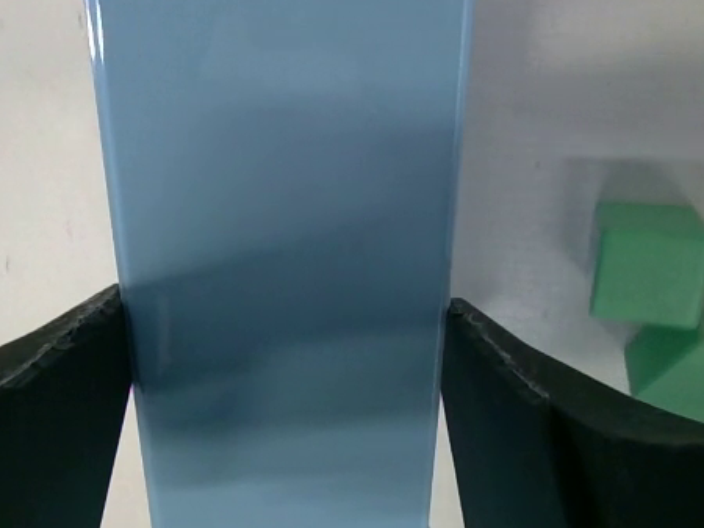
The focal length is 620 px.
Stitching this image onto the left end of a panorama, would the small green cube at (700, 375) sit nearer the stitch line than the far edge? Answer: yes
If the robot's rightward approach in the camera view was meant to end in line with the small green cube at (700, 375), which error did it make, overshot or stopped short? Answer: stopped short
